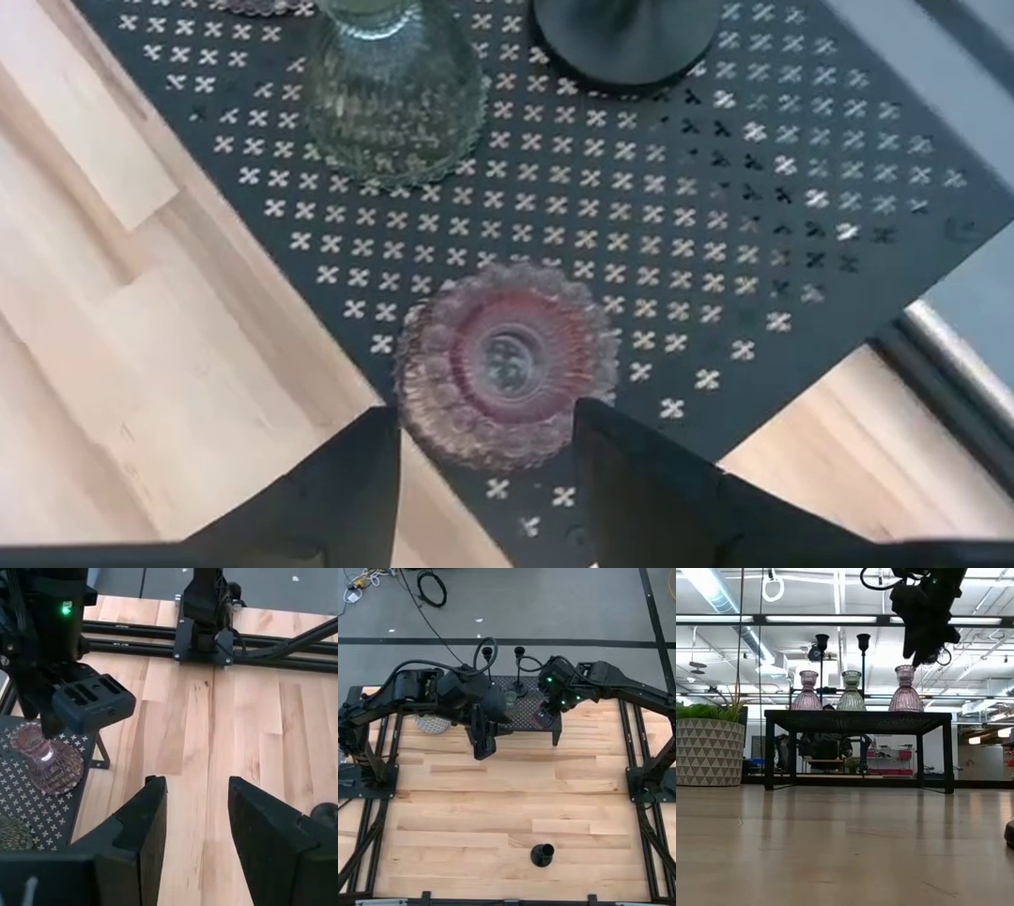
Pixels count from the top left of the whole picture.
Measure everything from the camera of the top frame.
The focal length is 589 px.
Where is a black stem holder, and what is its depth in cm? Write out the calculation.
Position in the image: (623, 32)
Endpoints: (543, 45), (708, 45)
Apparent size = 708 - 543 = 165 px
Real size ≈ 5.9 cm
Depth = focal length × real size / apparent size = 589 × 5.9 / 165 = 21.1 cm
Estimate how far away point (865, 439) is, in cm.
33.0
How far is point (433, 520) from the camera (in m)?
0.337
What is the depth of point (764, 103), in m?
0.215
